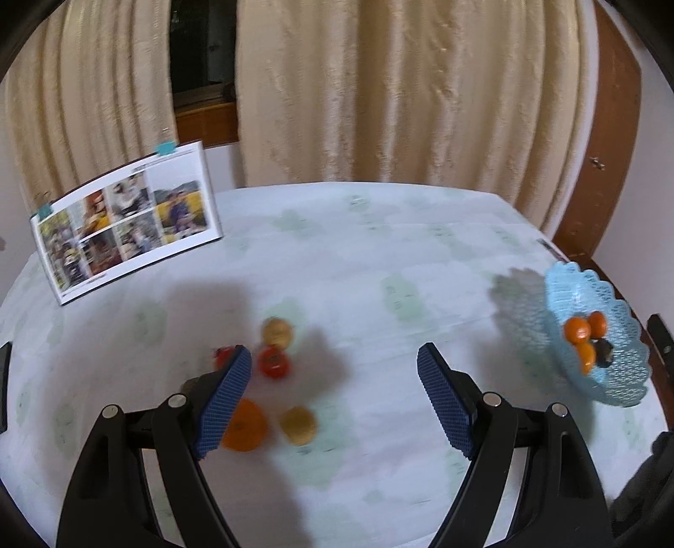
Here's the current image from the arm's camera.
camera range to the point at x=538, y=247: 14.4 inches
foreground pick, the point at x=276, y=283 vs the point at x=253, y=375: the point at x=253, y=375
farther from lens, the point at x=257, y=402 or the point at x=407, y=74: the point at x=407, y=74
